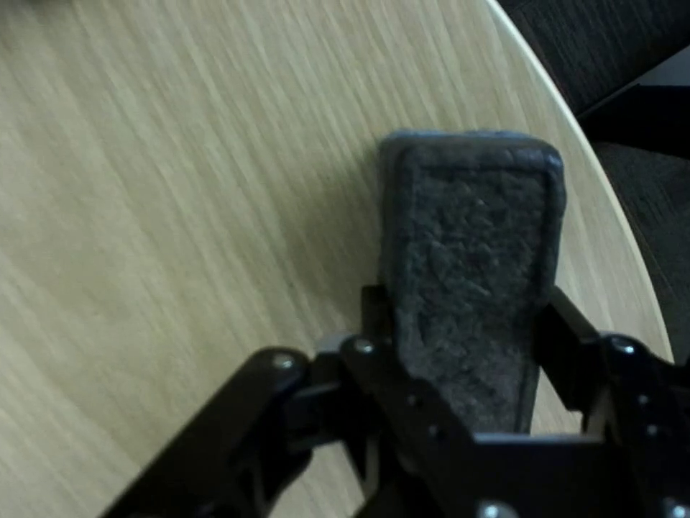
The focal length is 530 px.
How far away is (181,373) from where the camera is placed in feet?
0.61

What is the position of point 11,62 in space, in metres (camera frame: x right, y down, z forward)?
(-0.096, -0.057, 0.156)

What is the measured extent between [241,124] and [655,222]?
1.01 meters

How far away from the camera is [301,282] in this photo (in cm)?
17.8

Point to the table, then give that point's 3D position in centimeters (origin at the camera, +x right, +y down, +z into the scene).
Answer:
(150, 253), at (-6.3, -0.2, 17.4)

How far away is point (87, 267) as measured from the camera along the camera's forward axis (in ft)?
0.57

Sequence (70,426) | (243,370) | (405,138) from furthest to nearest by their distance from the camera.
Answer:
1. (70,426)
2. (405,138)
3. (243,370)

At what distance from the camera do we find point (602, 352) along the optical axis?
121mm

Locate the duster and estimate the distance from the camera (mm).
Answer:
[475,230], 143 mm

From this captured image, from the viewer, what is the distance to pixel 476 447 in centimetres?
8.4

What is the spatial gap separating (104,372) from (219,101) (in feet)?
0.33

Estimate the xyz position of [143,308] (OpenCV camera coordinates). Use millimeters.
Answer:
(-68, 17, 180)

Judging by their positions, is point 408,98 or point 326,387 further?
point 408,98

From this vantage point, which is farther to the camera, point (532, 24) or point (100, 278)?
point (532, 24)

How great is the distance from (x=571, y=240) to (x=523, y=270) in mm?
40

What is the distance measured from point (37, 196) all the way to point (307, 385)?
112mm

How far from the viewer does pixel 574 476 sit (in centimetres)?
8.6

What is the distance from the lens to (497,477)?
0.248 feet

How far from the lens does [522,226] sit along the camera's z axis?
0.466 feet
